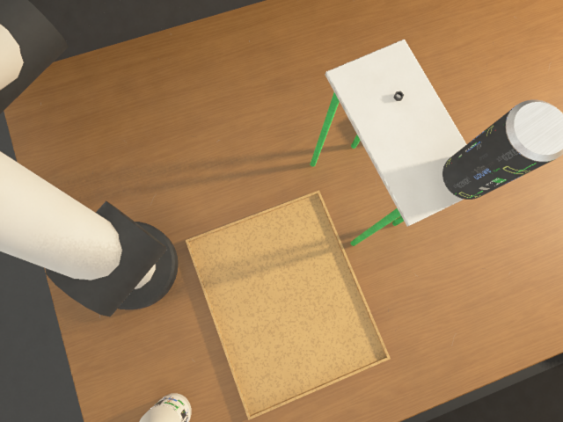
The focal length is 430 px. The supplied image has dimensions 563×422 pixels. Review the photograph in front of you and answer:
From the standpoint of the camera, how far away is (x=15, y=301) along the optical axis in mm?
1556

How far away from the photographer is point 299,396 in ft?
2.22

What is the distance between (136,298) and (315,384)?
0.32 meters

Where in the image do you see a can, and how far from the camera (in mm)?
(506, 150), 351 mm

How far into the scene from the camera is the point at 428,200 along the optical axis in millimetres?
465

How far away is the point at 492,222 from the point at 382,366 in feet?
1.05

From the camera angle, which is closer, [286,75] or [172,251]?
[172,251]

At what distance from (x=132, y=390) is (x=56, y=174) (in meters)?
0.39

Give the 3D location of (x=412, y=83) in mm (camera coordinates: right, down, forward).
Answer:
(150, -146, 494)

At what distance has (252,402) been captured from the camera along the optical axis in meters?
0.68

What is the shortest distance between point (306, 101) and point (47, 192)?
49.9 cm

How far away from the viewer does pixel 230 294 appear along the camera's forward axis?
2.348 feet

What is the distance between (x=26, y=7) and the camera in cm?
47.5

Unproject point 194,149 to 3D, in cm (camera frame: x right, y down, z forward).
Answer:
(-15.5, -11.1, 77.0)

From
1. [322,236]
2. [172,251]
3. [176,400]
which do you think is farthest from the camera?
[322,236]

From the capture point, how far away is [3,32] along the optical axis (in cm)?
46.0

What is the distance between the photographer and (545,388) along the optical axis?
1435 mm

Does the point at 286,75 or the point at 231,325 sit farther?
the point at 286,75
